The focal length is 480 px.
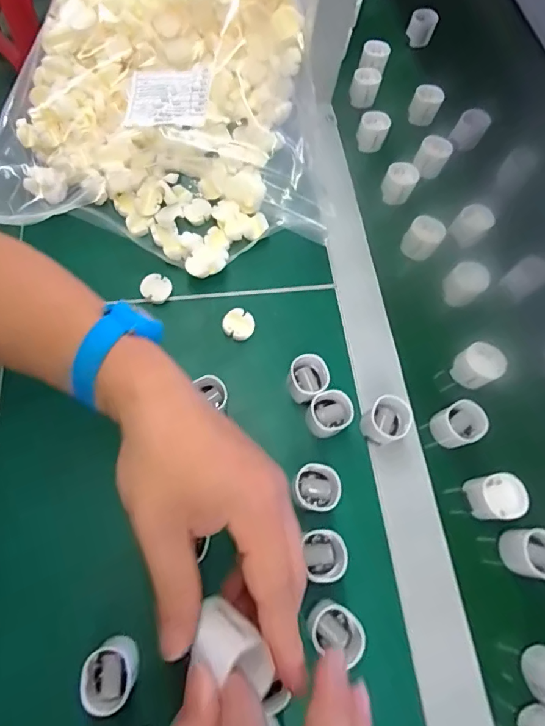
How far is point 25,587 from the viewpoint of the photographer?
372mm

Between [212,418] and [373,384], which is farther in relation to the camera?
[373,384]

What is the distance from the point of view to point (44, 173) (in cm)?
41.1

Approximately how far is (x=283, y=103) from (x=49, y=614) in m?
0.49

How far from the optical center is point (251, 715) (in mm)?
227

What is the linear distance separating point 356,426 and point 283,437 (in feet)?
0.19

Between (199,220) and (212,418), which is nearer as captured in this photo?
(212,418)

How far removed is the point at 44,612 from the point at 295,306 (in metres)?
0.29

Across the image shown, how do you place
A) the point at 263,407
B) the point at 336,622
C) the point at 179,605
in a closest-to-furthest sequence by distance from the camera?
1. the point at 179,605
2. the point at 336,622
3. the point at 263,407

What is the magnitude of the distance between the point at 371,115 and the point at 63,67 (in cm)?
32.8

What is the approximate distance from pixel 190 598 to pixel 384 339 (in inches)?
10.72

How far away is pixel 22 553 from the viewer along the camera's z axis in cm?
38.1

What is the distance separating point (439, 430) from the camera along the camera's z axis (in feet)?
1.39

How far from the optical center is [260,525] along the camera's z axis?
246 mm

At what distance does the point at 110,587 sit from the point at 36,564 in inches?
2.26

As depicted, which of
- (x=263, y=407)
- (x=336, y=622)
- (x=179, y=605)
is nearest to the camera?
(x=179, y=605)

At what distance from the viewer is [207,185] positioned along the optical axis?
0.43 m

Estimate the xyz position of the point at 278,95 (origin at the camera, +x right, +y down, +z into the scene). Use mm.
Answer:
(8, -290, 466)

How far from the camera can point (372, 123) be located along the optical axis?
19.18 inches

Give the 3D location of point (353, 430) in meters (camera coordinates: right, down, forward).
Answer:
(0.062, 0.045, 0.409)

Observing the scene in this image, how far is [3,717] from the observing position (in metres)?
0.34

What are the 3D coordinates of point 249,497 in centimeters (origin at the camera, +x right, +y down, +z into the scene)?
(-1.2, 5.9, 24.8)

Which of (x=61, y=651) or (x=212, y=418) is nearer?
(x=212, y=418)
